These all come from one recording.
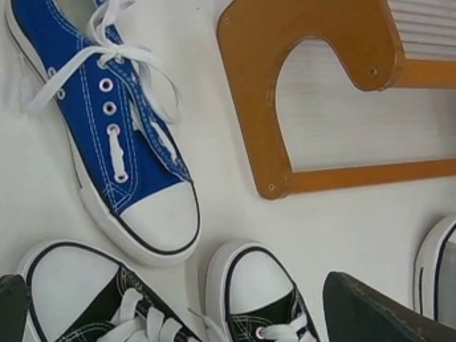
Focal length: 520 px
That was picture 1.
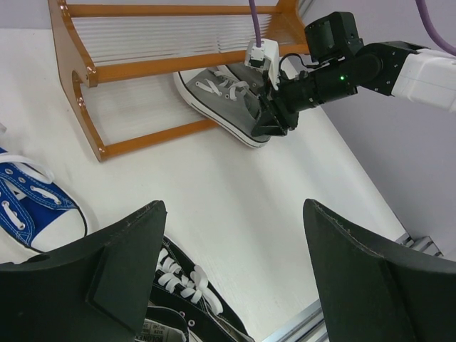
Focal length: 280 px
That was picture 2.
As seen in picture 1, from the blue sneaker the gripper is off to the right.
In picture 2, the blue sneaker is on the left.
